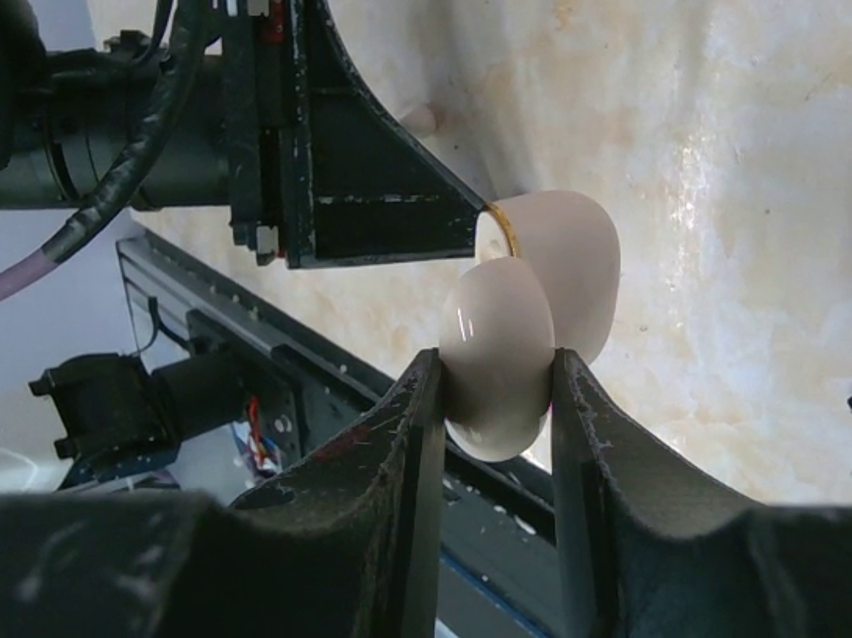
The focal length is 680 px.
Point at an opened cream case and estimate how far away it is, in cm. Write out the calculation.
Position in the image: (547, 255)
Edge pixels: (472, 453), (578, 192)
Span in pixels = sqrt((578 - 472)^2 + (453 - 192)^2) = 282 px
True span ≈ 6.3 cm
Depth = focal length * true span / span in pixels = 680 * 6.3 / 282 = 15.2 cm
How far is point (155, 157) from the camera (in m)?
0.216
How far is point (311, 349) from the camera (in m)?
0.483
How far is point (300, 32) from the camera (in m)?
0.230
